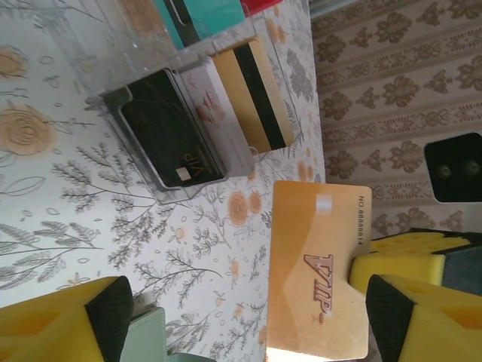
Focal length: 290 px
Suppose the orange card seen at (x=321, y=220) is moved to where the dark VIP card seen at (x=164, y=132) now sits. Which way does it go in the image, left or right?
left
Which side of the frame, left or right, would you cut away to lose the orange card seen at (x=321, y=220) while keeping the dark VIP card seen at (x=164, y=132)?
right
Which way should the camera pan to bring the green card holder seen at (x=144, y=345) to the middle of the frame: left or right?
left
If a sensor reports each object's distance from the lens in meters, which reading would be lower, the dark VIP card seen at (x=164, y=132) or the orange card seen at (x=321, y=220)?
the orange card
If a point cloud filter discards everything nearer than a cutoff distance, which of the dark VIP card seen at (x=164, y=132) or the orange card seen at (x=321, y=220) could survive while the other is cut?
the dark VIP card
If a printer prints this photo starting from its top edge, which of the dark VIP card seen at (x=164, y=132) or the orange card seen at (x=321, y=220) gets printed first?
the dark VIP card
